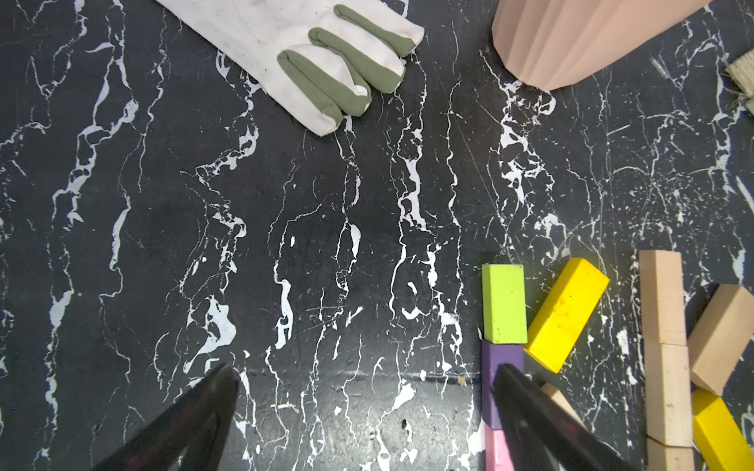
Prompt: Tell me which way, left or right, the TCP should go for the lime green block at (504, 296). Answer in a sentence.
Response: Measured against the claw, the lime green block at (504, 296) lies right.

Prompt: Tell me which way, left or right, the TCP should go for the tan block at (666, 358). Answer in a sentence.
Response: Measured against the claw, the tan block at (666, 358) lies right.

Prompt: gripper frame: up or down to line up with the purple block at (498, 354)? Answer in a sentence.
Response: In gripper coordinates, pointing straight at the purple block at (498, 354) requires the gripper to move down.

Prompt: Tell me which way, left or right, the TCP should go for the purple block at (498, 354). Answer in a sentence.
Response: Measured against the claw, the purple block at (498, 354) lies right.

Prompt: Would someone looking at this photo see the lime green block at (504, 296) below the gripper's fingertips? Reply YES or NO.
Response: NO.

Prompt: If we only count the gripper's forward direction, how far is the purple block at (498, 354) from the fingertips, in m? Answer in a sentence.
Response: The purple block at (498, 354) lies ahead of the gripper tips, along the gripper axis, by 0.086 m.

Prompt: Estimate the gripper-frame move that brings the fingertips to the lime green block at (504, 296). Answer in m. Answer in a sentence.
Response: In the end effector's own frame, reaching the lime green block at (504, 296) takes a move of 0.112 m to the right, 0.057 m down and 0.111 m forward.

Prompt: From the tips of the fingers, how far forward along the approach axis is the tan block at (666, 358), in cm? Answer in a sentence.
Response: The forward offset of the tan block at (666, 358) from the gripper's fingertips along the approach axis is 9.1 cm.

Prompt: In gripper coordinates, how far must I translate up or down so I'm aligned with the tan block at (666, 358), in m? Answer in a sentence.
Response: The gripper's vertical error to the tan block at (666, 358), expressed in its own frame, is 0.103 m down.

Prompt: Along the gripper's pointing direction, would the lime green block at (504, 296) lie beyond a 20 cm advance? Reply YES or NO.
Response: NO.

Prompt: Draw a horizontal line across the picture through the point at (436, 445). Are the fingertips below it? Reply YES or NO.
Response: NO.

